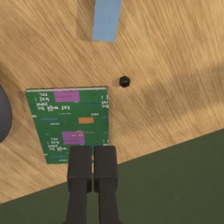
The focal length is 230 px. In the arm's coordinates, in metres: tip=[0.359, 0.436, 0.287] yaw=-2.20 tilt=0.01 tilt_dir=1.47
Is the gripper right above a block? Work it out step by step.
Block: pixel (108, 6)
Where the gripper would land: (95, 14)
Error right in the picture: about 0.015 m
Error up in the picture: about 0.010 m
Picture right, in the arm's axes = (cos(yaw), sin(yaw)) = (cos(-2.20), sin(-2.20)) = (-0.589, -0.808)
Picture up, in the arm's axes = (-sin(yaw), cos(yaw)) = (0.808, -0.589)
Move = error right * picture right + error up * picture up = 0.015 * (-0.589, -0.808) + 0.010 * (0.808, -0.589) = (-0.001, -0.018) m
Target = tip + move = (0.359, 0.436) + (-0.001, -0.018) = (0.358, 0.418) m
Length of the move = sqrt((-0.001)^2 + (-0.018)^2) = 0.018 m
Lined up (within 0.02 m)? 0.018 < 0.02, so yes
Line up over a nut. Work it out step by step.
Nut: pixel (124, 84)
Where the gripper would land: (95, 14)
Error right in the picture: about 0.049 m
Error up in the picture: about -0.114 m
Picture right, in the arm's axes = (cos(yaw), sin(yaw)) = (cos(-2.20), sin(-2.20)) = (-0.589, -0.808)
Picture up, in the arm's axes = (-sin(yaw), cos(yaw)) = (0.808, -0.589)
Move = error right * picture right + error up * picture up = 0.049 * (-0.589, -0.808) + (-0.114) * (0.808, -0.589) = (-0.121, 0.028) m
Target = tip + move = (0.359, 0.436) + (-0.121, 0.028) = (0.238, 0.464) m
Length of the move = sqrt((-0.121)^2 + 0.028^2) = 0.124 m
Lined up to begin with (within 0.02 m)? 0.124 >= 0.02, so no
